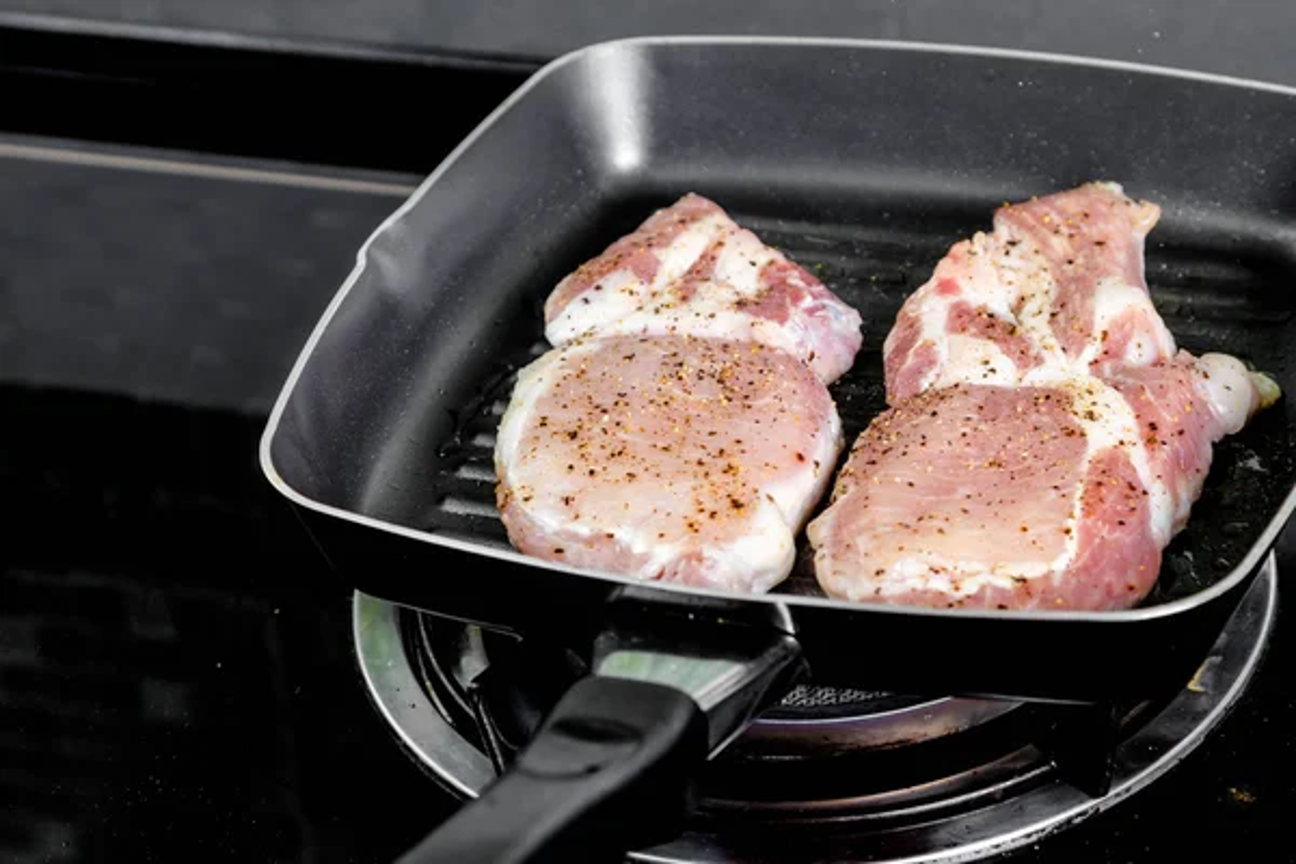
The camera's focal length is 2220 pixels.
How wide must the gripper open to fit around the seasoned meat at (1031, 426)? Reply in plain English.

Roughly 104 millimetres.

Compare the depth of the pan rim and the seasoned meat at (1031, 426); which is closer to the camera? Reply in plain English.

The pan rim is closer.

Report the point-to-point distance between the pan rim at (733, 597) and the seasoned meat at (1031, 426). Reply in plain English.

About 155 millimetres apart.

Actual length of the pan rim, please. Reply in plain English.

253 millimetres end to end.

